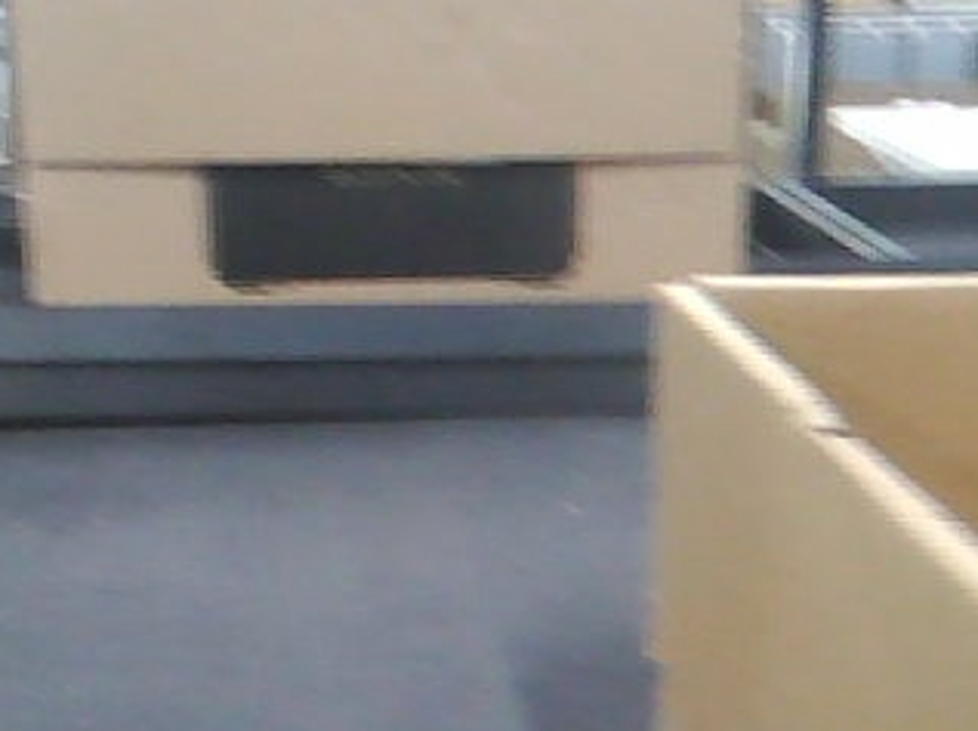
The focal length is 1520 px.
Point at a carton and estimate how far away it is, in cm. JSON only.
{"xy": [263, 118], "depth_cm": 101.7}
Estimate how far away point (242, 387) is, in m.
1.068
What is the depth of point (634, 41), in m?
1.038
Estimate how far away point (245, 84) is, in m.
1.007
